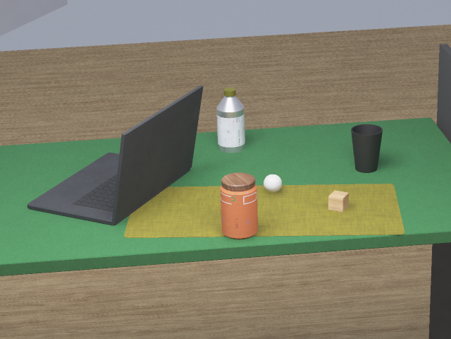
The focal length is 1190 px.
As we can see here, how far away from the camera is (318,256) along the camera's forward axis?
4423mm

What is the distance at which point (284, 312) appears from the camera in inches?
159.12

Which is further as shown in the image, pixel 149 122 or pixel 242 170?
pixel 242 170

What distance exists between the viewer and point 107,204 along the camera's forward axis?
2.678 metres

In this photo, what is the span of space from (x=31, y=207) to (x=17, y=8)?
5.033 meters

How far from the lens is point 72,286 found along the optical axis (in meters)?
4.270

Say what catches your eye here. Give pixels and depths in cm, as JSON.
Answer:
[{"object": "jar", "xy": [239, 205], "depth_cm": 247.8}, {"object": "bottle", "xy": [230, 123], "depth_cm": 295.0}]

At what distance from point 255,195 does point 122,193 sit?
0.300 m

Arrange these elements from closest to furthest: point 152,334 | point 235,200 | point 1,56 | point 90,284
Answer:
1. point 235,200
2. point 152,334
3. point 90,284
4. point 1,56

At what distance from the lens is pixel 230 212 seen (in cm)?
249.0

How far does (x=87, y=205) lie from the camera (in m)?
2.679

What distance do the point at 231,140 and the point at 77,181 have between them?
41.1 centimetres

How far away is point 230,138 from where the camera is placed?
9.731ft

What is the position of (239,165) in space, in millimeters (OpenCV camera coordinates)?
(35, -9, 2901)

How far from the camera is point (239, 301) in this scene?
4.121m

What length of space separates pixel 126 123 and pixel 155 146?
321.1 centimetres

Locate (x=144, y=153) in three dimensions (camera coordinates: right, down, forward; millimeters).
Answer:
(-179, -35, 2611)

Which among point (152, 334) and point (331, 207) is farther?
point (152, 334)
